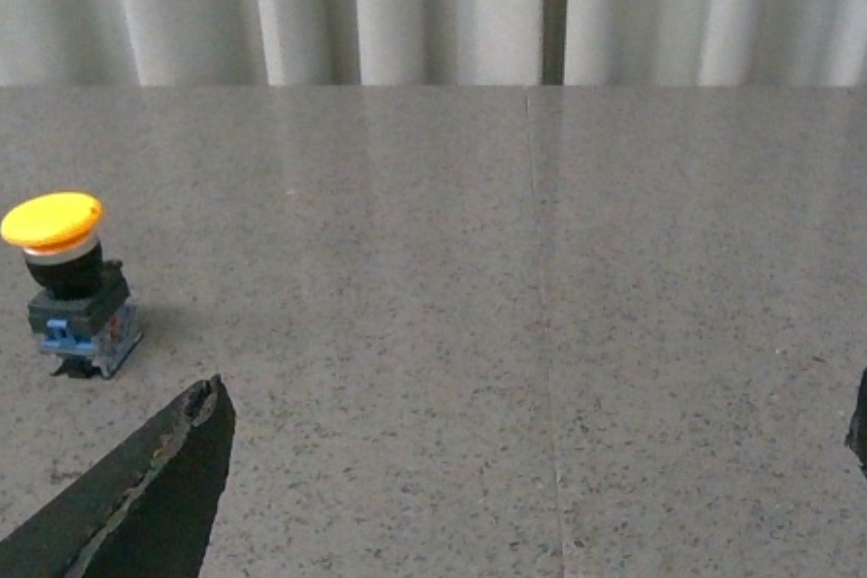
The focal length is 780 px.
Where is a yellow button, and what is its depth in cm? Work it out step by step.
Location: (51, 224)
Edge pixels: (2, 222), (97, 222)
Apparent size = 97 - 2 = 95 px
Real size ≈ 3.9 cm
Distance = focal length · real size / apparent size = 780 · 3.9 / 95 = 32.0 cm
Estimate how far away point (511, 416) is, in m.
0.324
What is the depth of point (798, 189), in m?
0.494
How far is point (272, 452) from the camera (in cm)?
30.8
